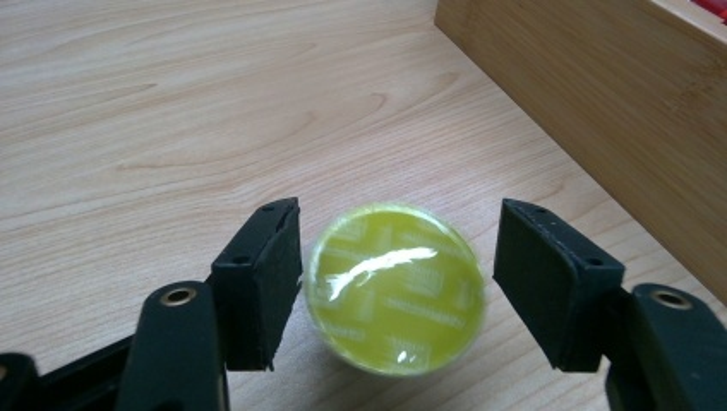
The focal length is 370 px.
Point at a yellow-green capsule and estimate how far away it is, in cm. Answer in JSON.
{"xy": [391, 285], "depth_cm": 8.7}
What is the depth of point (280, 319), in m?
0.077
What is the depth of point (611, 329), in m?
0.064
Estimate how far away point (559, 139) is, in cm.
19.4
